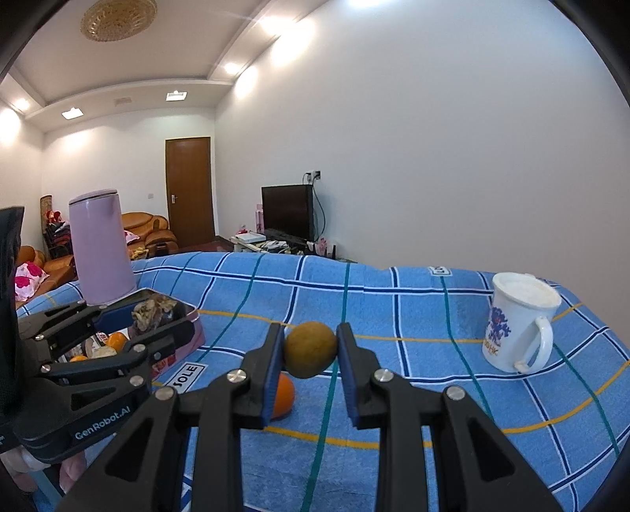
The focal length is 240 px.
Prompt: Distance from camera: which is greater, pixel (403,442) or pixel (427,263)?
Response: pixel (427,263)

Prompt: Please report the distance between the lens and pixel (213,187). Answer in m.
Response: 4.19

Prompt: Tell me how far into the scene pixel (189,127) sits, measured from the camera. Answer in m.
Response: 3.57

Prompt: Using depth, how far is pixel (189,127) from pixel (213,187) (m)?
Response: 1.33

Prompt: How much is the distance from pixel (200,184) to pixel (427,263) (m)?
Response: 4.16

